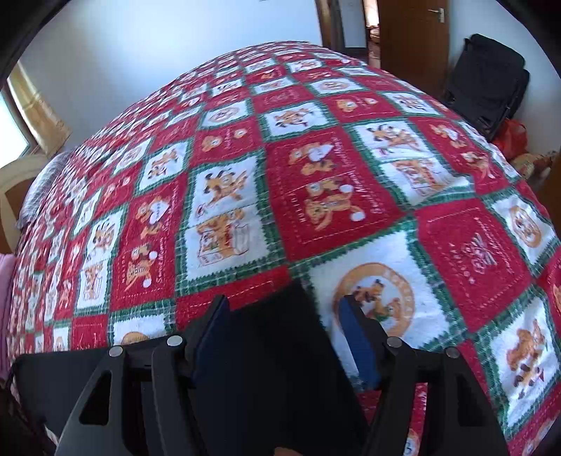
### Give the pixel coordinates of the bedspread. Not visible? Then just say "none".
316,175

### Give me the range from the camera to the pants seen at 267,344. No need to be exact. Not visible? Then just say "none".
0.12 m

